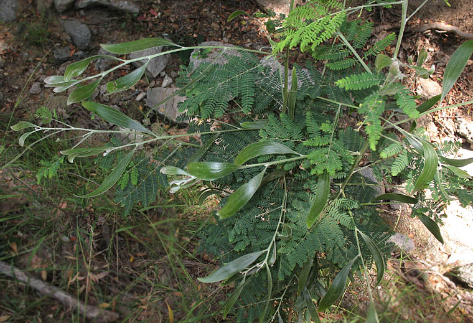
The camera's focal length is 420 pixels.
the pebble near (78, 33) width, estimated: 1.6 inches
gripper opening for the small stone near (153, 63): 2.3 inches
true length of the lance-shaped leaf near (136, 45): 3.6 inches
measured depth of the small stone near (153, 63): 33.6 inches
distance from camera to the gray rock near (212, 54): 32.3 inches
